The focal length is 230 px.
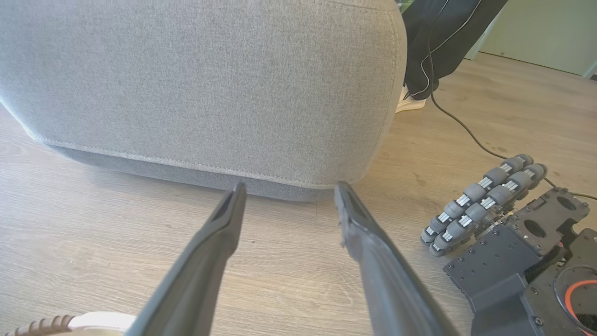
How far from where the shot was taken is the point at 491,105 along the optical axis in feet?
3.178

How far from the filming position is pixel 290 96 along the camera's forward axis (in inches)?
9.54

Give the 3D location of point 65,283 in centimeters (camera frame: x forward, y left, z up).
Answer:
(29.7, 31.9, -17.0)

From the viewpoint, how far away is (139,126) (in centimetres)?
29.3

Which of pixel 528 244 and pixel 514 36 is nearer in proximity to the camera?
pixel 528 244

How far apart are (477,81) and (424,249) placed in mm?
1183

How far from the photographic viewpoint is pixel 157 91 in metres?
0.257

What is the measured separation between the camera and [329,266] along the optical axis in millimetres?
372

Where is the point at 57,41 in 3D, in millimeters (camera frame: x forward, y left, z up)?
(235, 263, 130)

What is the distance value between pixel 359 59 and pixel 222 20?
0.444ft

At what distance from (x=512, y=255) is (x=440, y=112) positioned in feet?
2.369

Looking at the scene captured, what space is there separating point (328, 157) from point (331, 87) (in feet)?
0.306

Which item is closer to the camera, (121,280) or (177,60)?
(177,60)

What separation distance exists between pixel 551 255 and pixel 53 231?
717 mm

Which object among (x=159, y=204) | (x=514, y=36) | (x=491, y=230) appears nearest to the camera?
(x=491, y=230)

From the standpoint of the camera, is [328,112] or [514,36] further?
[514,36]

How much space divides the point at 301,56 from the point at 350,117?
0.279 feet

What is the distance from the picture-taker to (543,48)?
61.41 inches

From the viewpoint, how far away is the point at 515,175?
28.2 centimetres

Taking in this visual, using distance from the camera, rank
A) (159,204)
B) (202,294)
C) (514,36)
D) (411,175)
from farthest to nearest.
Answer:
(514,36)
(411,175)
(159,204)
(202,294)

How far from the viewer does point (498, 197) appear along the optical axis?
27.6 centimetres

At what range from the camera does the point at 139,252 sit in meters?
0.344

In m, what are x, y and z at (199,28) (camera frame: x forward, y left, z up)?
(0.216, 0.093, 0.127)
